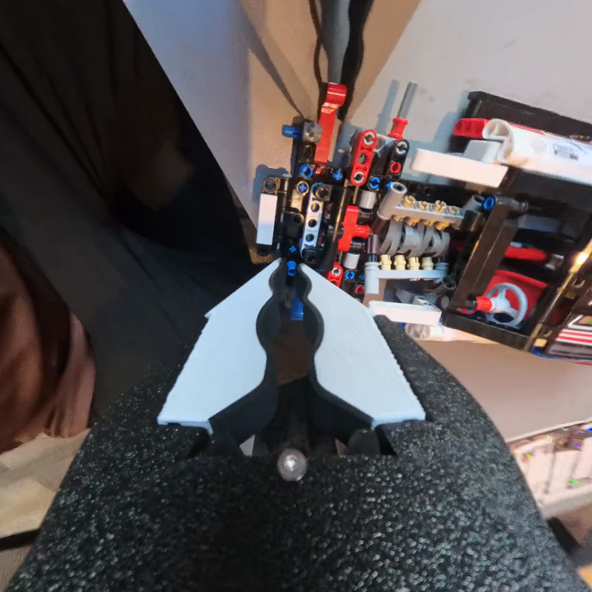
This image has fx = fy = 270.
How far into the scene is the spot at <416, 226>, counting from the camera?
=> 0.135 m.
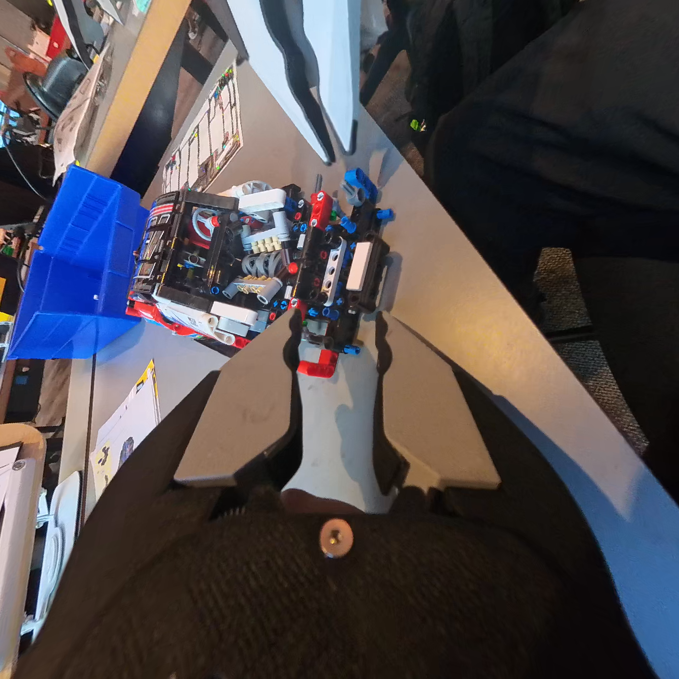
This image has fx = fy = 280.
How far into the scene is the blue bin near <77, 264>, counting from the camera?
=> 0.569 m.
